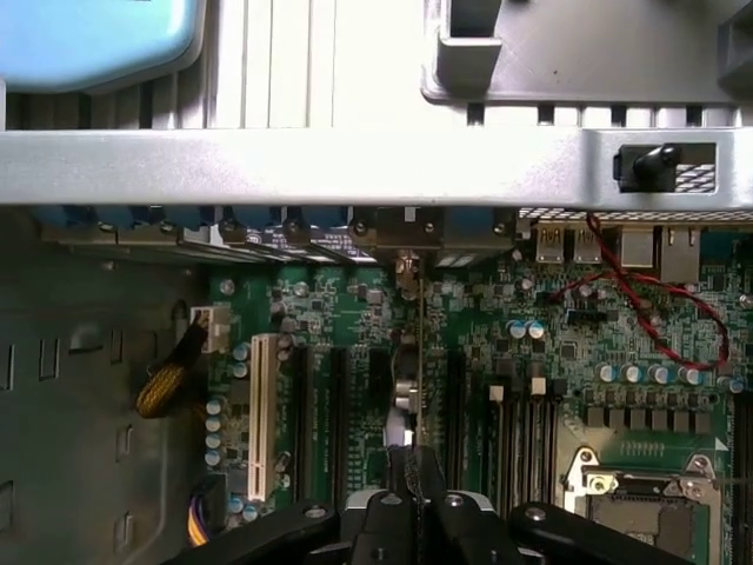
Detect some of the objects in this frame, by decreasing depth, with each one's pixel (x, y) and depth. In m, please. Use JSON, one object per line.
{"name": "blue plastic container", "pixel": [48, 46], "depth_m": 0.252}
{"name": "gray plastic tray", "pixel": [654, 52], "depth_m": 0.251}
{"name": "multicolored wire bundle", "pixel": [197, 529], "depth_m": 0.221}

